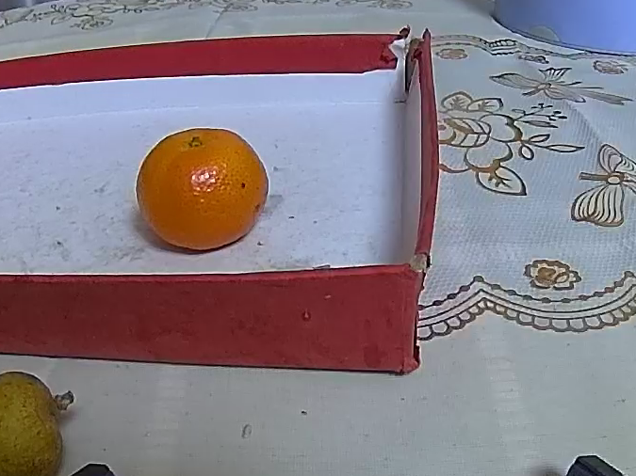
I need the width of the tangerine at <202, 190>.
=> 4.3 cm
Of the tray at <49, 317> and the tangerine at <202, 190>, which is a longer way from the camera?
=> the tangerine
